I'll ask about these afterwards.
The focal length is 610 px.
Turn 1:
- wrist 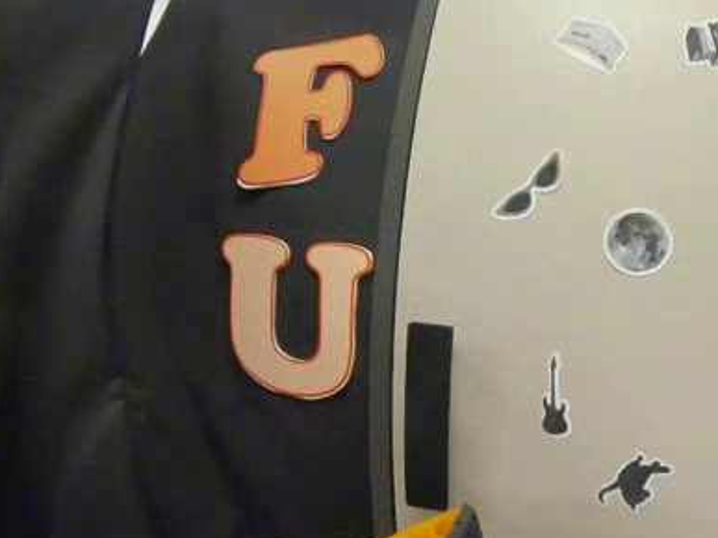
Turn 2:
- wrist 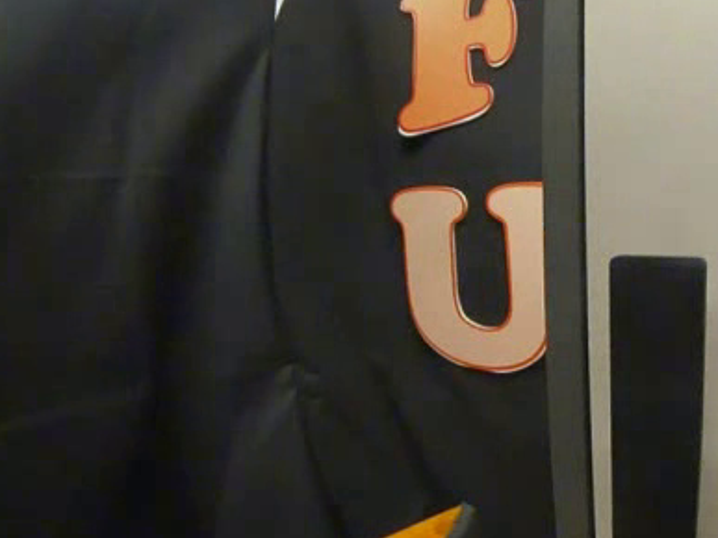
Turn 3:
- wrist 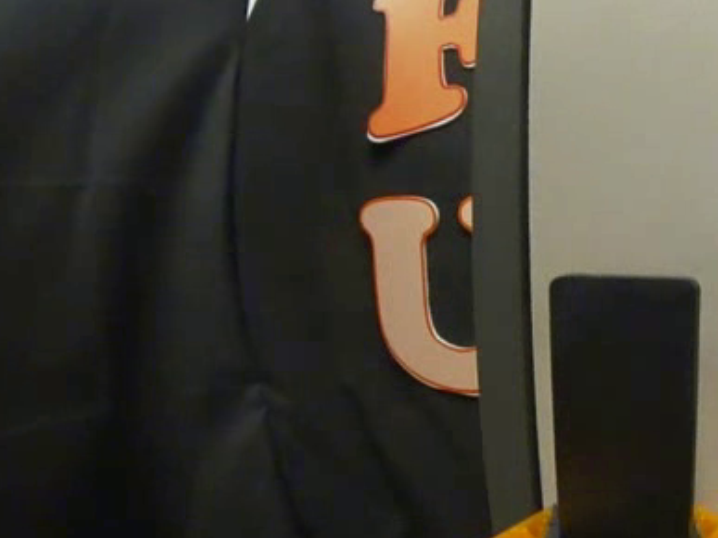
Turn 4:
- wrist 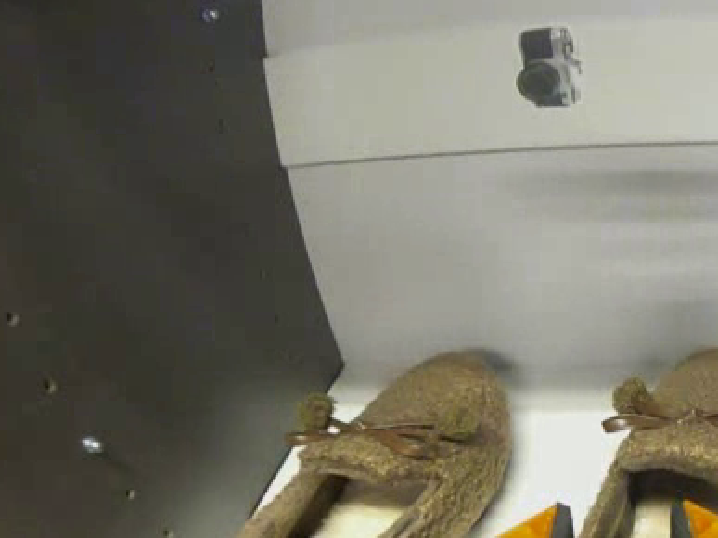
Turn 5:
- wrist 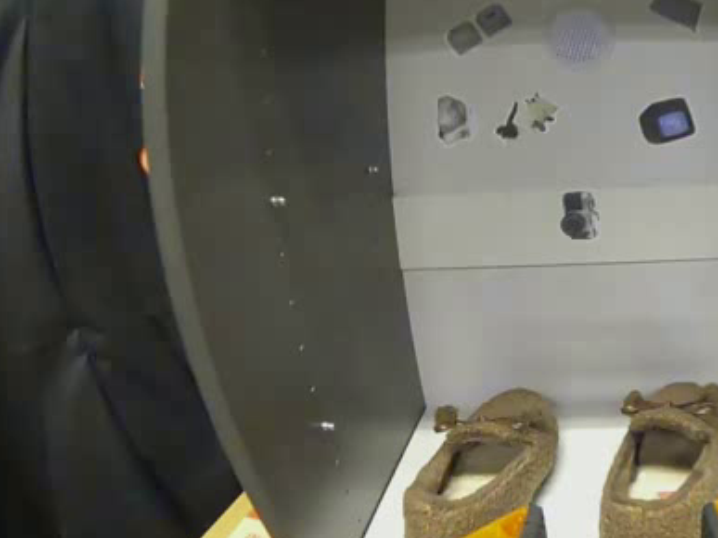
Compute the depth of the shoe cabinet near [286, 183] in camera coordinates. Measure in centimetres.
35.8
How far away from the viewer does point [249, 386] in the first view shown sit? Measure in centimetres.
106.9
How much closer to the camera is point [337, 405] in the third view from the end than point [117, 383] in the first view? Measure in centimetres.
18.2
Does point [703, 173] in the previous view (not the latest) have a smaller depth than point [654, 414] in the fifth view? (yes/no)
Yes.
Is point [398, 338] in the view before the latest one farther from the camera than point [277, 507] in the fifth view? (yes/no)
Yes.
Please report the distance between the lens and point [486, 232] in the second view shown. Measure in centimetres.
83.9
